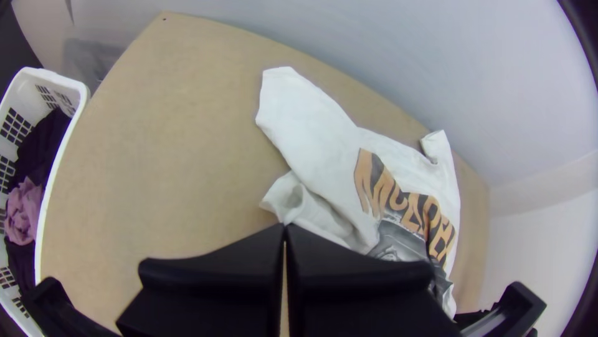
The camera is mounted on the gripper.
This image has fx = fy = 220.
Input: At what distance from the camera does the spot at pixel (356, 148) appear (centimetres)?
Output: 31.4 centimetres
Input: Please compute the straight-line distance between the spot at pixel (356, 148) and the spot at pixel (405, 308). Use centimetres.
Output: 29.9 centimetres
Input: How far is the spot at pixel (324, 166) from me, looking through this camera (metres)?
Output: 0.292 metres
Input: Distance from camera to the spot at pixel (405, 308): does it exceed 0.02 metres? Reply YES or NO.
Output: YES
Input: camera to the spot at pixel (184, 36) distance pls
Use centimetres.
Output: 30.6 centimetres
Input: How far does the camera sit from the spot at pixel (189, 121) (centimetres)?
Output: 27.8 centimetres
